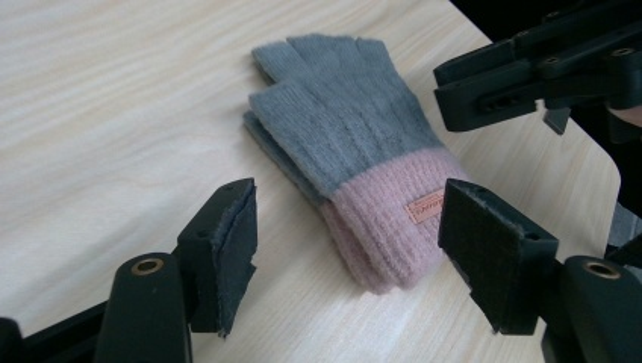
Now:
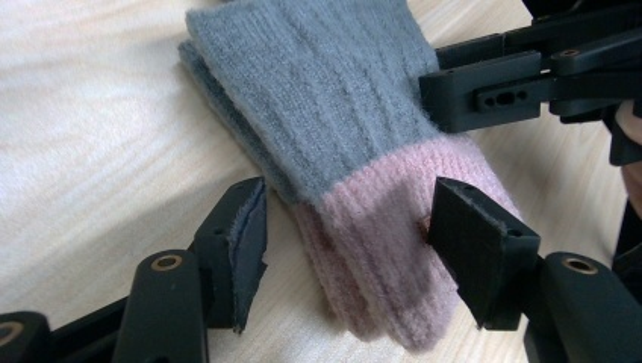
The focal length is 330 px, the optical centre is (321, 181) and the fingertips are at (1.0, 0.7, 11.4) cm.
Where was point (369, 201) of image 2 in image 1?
[364, 192]
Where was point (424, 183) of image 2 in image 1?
[409, 180]
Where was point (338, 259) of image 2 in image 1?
[349, 231]
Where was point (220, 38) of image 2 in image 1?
[268, 107]
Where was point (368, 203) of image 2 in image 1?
[363, 193]
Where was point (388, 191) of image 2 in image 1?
[379, 186]
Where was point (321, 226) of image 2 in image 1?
[336, 212]
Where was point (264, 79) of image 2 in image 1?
[295, 127]
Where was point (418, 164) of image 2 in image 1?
[402, 168]
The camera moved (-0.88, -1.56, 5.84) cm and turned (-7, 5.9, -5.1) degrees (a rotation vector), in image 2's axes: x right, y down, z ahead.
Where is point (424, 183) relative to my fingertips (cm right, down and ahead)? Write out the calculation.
In image 1: (409, 180)
Lens distortion: small
Corrected for the turn = (409, 180) rotated by (7, -5.9, 5.1) degrees = (375, 146)
Parallax in x = 375 - 424 = -49 px
Pixels from centre = 375 - 321 = 54 px
Depth = (focal length * move right - pixels from centre * move ahead) / parallax = (330 * (-0.88) - 54 * 5.84) / (-49) = (-290.4 - 315.36) / (-49) = -605.76 / (-49) = 12.4 cm
Right of the camera = (x - centre x) * depth / focal length = (424 - 321) * 12.4 / 330 = 3.9 cm
Down from the camera = (y - centre y) * depth / focal length = (183 - 181) * 12.4 / 330 = 0.1 cm
From the fingertips = (right, down, depth) - fingertips = (3.9, 0.1, 12.4) - (1.0, 0.7, 11.4) = (2.9, -0.6, 1.0) cm
Between the fingers? maybe
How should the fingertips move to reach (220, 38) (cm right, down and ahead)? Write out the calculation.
In image 1: (268, 107)
Lens distortion: small
Corrected for the turn = (268, 107) rotated by (7, -5.9, 5.1) degrees = (239, 55)
Parallax in x = 239 - 220 = 19 px
Pixels from centre = 239 - 321 = -82 px
Depth = (focal length * move right - pixels from centre * move ahead) / parallax = (330 * (-0.88) - (-82) * 5.84) / 19 = (-290.4 - (-478.88)) / 19 = 188.48 / 19 = 9.9 cm
Right of the camera = (x - centre x) * depth / focal length = (220 - 321) * 9.9 / 330 = -3.0 cm
Down from the camera = (y - centre y) * depth / focal length = (38 - 181) * 9.9 / 330 = -4.3 cm
From the fingertips = (right, down, depth) - fingertips = (-3.0, -4.3, 9.9) - (1.0, 0.7, 11.4) = (-4.0, -5.0, -1.5) cm
Between the fingers? no
